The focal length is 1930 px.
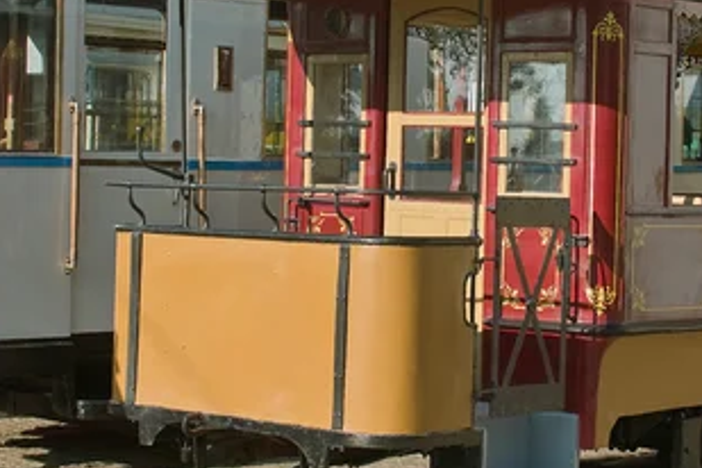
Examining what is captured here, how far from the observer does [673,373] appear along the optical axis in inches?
354

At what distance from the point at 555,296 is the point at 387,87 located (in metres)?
1.43

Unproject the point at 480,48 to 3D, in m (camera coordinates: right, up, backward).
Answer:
(0.52, 0.75, -7.78)

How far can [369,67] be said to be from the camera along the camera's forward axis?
943cm

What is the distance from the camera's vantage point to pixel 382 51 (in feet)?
30.8

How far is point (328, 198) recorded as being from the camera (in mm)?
9676

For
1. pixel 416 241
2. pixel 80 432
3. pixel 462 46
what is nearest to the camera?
pixel 416 241

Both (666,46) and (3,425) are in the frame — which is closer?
(666,46)

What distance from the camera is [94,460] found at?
36.3 feet

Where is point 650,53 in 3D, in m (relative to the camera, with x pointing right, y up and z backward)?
(1.38, 0.83, -8.82)

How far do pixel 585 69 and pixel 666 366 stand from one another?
1452 mm

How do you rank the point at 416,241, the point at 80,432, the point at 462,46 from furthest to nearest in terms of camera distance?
the point at 80,432
the point at 462,46
the point at 416,241

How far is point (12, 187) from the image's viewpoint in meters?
10.0

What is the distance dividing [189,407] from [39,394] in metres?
2.16

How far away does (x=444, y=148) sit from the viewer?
9262 mm

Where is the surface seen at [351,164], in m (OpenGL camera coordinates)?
(0.00, 0.34, -9.60)

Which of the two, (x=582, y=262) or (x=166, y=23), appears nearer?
(x=582, y=262)

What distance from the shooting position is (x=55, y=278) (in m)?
10.2

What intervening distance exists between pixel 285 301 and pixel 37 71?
9.16 ft

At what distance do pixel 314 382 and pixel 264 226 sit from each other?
318 cm

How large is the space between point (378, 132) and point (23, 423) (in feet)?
13.6

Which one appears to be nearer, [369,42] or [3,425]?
[369,42]

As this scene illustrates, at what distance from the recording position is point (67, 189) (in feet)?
33.5
